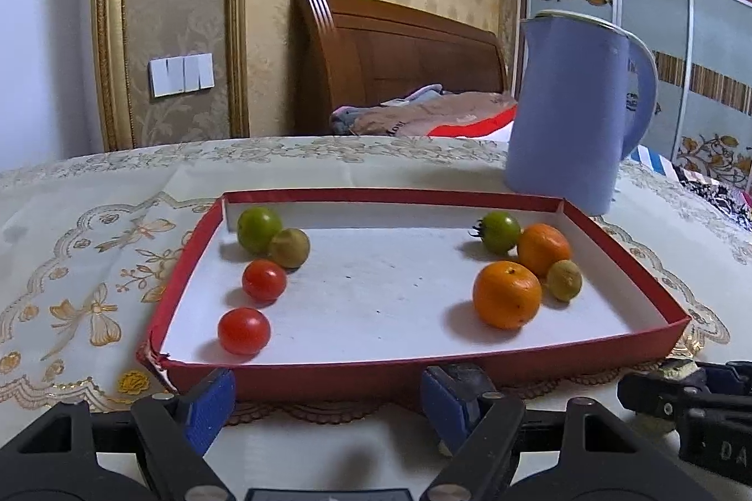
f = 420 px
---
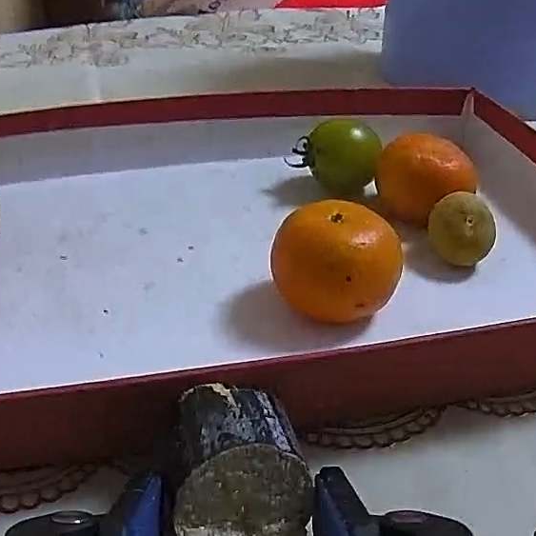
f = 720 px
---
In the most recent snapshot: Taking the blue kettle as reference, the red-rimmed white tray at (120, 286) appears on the left side in the photo.
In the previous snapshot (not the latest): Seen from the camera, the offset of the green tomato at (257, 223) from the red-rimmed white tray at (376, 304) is 8.1 centimetres left, 5.5 centimetres up and 3.1 centimetres forward.
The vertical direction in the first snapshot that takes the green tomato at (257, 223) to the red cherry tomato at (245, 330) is down.
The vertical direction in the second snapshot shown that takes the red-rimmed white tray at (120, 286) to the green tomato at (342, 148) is up.
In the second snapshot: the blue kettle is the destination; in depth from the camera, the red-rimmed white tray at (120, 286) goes farther
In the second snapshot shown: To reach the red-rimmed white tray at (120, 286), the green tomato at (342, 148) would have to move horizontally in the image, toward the left.
